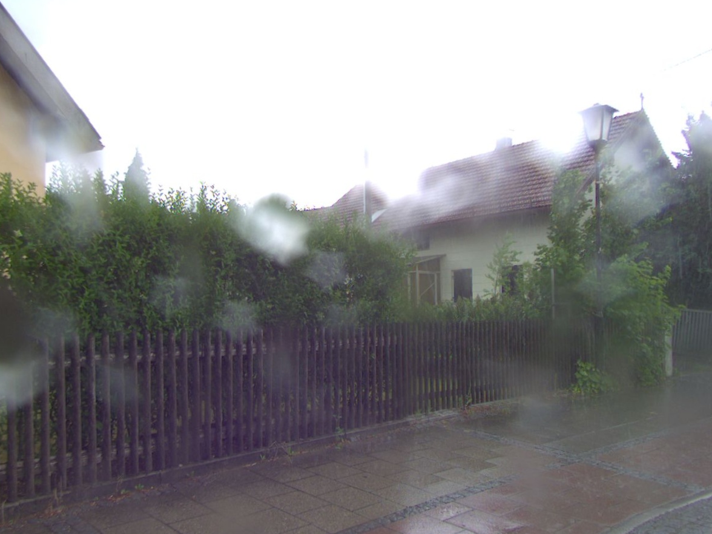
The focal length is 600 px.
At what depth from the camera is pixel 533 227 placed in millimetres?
19512

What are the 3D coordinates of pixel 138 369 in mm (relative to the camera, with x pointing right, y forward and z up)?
(-1675, 4436, -753)

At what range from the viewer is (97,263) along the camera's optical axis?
4155mm

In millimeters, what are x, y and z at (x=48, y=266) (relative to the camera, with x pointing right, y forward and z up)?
(-2163, 4000, 5)

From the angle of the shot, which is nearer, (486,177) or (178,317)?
(178,317)

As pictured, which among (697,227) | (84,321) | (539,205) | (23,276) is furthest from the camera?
(539,205)

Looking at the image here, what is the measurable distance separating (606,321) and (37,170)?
8.99 m

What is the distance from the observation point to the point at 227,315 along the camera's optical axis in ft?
16.9

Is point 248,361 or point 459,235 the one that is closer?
point 248,361

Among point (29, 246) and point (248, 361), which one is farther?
point (248, 361)

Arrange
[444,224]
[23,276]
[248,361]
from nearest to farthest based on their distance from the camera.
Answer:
[23,276]
[248,361]
[444,224]

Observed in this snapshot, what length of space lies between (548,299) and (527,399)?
2.83 meters

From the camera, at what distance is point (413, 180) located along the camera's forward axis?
89.0 feet

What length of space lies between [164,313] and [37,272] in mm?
1009

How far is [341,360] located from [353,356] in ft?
0.61

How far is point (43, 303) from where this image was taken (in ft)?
12.7

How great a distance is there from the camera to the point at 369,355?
6.07 meters

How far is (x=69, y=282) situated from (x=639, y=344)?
908cm

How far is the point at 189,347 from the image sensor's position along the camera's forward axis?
448 centimetres

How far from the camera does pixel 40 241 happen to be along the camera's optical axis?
12.7 ft

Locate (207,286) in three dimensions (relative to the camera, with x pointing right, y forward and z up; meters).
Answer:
(-1.24, 4.90, -0.15)

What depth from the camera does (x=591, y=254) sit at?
417 inches

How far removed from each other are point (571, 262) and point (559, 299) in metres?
0.70
